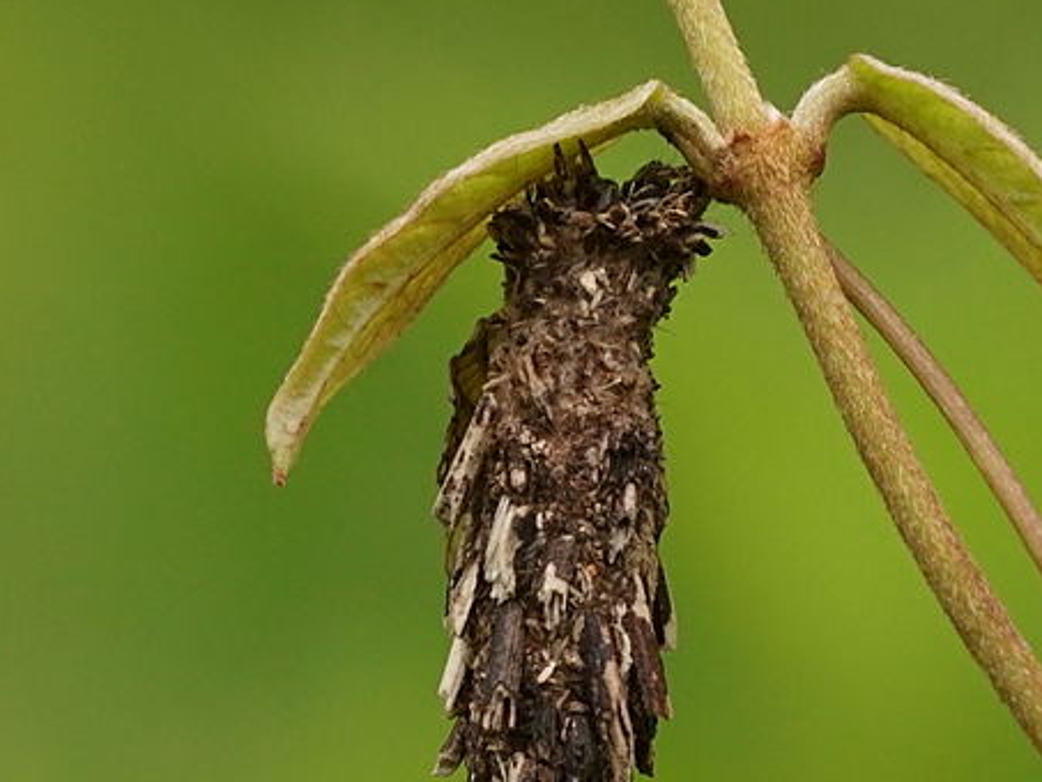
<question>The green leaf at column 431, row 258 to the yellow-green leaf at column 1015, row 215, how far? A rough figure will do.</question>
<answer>19 mm</answer>
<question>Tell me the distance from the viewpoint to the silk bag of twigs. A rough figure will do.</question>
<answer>119 mm</answer>
